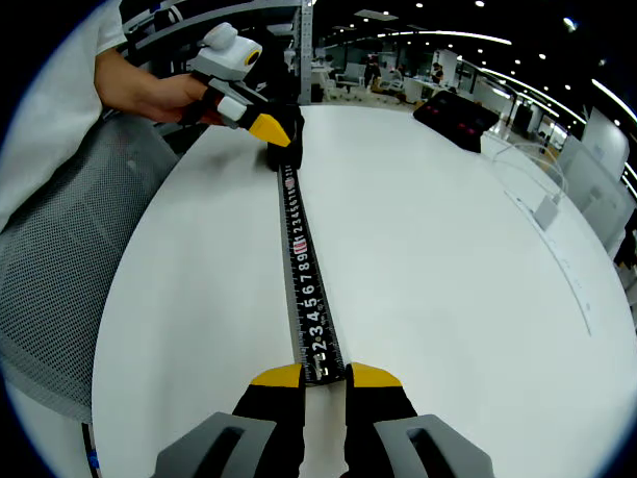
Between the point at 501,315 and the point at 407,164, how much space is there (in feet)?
0.79

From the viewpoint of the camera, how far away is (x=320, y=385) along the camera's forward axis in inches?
4.31

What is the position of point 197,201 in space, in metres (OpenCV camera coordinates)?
(-0.146, -0.047, 0.235)

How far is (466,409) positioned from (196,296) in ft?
0.71

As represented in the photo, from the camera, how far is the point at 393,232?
193mm

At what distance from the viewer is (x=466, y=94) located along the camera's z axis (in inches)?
135.29

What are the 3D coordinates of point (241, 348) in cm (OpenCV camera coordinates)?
(-5.0, 7.0, 12.5)

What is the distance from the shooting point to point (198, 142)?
0.39 m

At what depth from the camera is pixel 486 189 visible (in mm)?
263

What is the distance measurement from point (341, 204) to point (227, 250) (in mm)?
119

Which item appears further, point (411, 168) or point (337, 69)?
point (337, 69)

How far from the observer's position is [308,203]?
22.3 centimetres

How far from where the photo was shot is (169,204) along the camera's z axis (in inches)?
9.21

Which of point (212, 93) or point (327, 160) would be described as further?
point (327, 160)

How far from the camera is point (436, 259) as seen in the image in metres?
0.17

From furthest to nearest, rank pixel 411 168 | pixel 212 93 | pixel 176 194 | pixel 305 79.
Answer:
pixel 305 79, pixel 411 168, pixel 176 194, pixel 212 93

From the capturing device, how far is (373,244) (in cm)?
18.4

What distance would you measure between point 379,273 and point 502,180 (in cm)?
35.3

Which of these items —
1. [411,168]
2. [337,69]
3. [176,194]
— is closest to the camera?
[176,194]

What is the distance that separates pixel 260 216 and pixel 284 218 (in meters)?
0.03

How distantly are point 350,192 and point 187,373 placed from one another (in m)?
0.23

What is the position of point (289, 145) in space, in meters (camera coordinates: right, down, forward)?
(-0.036, -0.116, 0.254)
